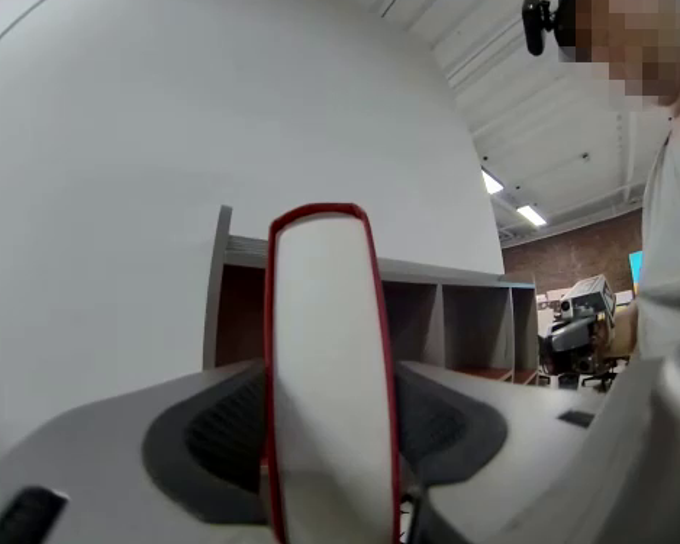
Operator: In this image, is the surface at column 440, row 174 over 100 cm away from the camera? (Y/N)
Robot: N.
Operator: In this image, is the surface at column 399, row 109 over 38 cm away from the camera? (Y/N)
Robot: Y.
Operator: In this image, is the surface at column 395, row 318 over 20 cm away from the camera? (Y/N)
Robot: Y.
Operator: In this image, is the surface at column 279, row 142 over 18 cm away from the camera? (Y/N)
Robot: Y.
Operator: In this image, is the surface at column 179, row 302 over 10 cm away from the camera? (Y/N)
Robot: Y.
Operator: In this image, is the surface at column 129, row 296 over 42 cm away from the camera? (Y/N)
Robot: N.
